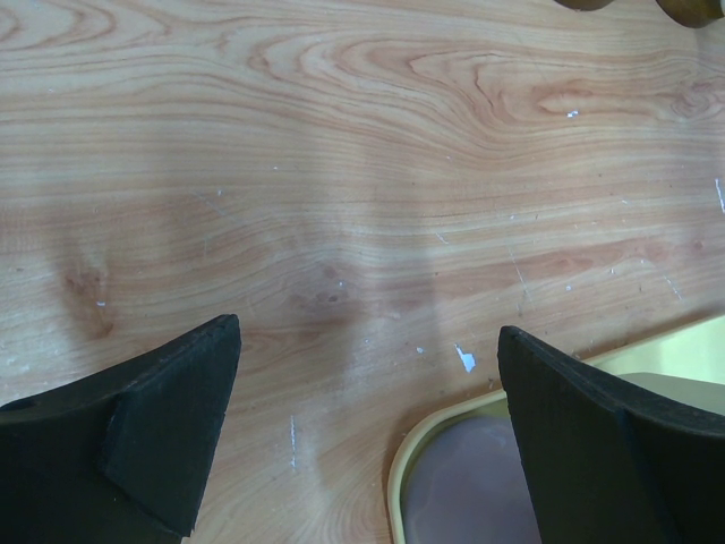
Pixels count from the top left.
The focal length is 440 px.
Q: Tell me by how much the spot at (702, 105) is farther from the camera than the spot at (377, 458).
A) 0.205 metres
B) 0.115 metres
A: B
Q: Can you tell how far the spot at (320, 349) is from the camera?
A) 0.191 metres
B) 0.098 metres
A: A
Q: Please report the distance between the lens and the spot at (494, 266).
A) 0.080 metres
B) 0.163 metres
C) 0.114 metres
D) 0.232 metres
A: D
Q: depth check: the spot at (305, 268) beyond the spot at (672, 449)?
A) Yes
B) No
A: A
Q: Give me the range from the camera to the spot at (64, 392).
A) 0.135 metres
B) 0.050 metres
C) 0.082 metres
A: C
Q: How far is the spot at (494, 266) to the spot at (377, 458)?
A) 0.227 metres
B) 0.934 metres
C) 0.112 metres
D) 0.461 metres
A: C
